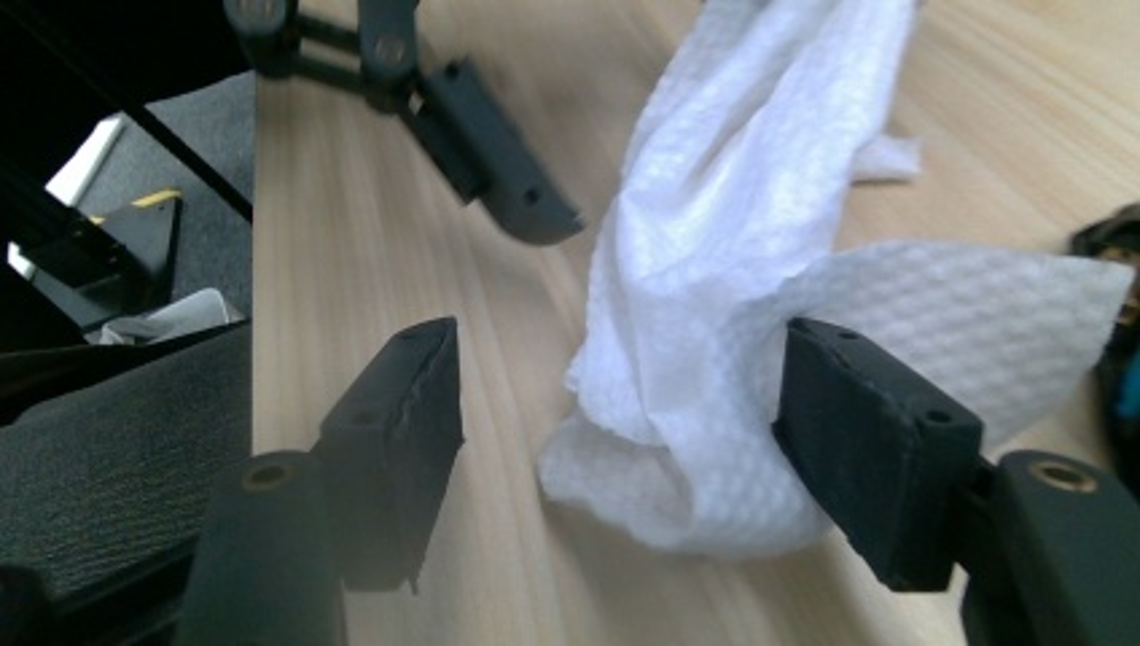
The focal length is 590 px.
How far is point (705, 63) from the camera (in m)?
0.13
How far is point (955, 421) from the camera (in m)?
0.06
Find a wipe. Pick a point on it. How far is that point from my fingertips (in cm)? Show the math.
Where the fingertips would meet: at (615, 356), depth ≈ 11.2 cm
Wipe: at (721, 195), depth ≈ 12.0 cm
Ahead = object depth − fingertip depth = 12.0 − 11.2 = 0.8 cm
Right of the fingertips ≈ 2.3 cm
Down from the fingertips ≈ -3.3 cm
Distance = √(ahead² + right² + down²) = √(0.8² + 2.3² + (-3.3)²) = 4.1 cm
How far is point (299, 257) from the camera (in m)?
0.17
